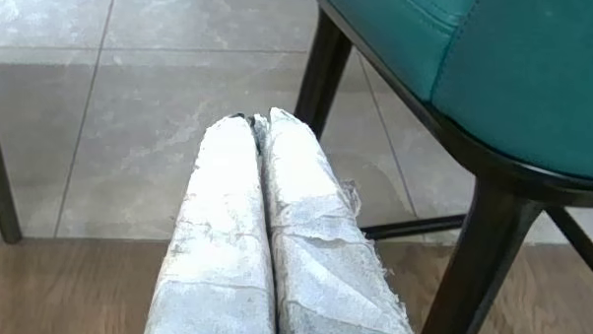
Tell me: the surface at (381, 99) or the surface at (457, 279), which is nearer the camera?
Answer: the surface at (457, 279)
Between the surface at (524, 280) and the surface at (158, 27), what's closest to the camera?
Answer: the surface at (524, 280)
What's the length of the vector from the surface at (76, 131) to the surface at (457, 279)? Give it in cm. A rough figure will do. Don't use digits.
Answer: ninety centimetres
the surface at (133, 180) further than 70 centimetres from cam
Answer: yes
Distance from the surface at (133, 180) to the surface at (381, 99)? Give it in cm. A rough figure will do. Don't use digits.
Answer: fifty-six centimetres
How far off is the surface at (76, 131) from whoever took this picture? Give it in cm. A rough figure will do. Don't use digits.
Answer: one hundred seventeen centimetres
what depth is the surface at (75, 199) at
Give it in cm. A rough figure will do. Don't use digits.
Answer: one hundred four centimetres
